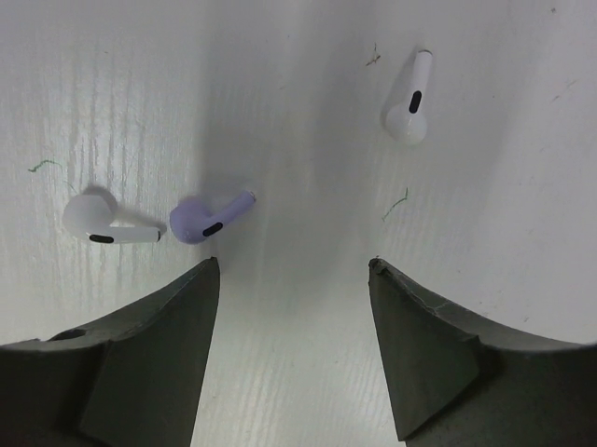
Q1. Could you estimate how far the surface at (404, 380) is from the camera? Roughly is fine.
A1. approximately 10 cm

Q2. Could you estimate how far the surface at (272, 345) is from the camera? Roughly is fine.
A2. approximately 17 cm

Q3. Could you estimate how far the surface at (41, 168) is from the camera? Roughly is fine.
A3. approximately 13 cm

Q4. Could you estimate how far the surface at (39, 288) is from the camera? Roughly is fine.
A4. approximately 14 cm

Q5. Could you estimate how far the surface at (266, 105) is from the camera? Roughly is fine.
A5. approximately 13 cm

Q6. Could you estimate how far the surface at (458, 157) is from the camera? Roughly is fine.
A6. approximately 15 cm

Q7. What's the depth to the surface at (256, 335)? Roughly is fine.
A7. approximately 17 cm

